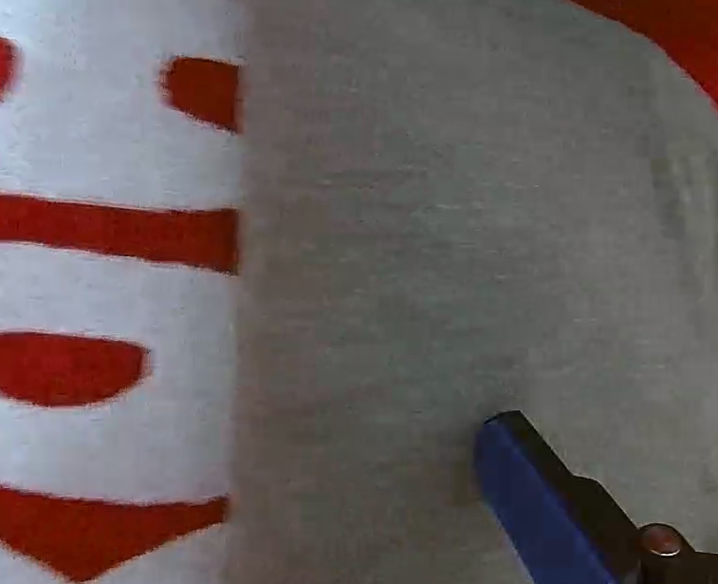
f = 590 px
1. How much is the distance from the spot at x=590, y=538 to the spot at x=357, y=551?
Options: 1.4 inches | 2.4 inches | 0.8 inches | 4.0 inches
2.4 inches
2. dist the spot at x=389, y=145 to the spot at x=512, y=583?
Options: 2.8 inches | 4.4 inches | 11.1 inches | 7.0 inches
4.4 inches
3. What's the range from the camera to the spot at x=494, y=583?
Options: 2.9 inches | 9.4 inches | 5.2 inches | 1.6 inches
5.2 inches
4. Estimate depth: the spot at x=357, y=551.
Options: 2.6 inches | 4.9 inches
4.9 inches
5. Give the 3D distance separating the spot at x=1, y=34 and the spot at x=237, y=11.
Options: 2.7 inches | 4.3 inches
2.7 inches
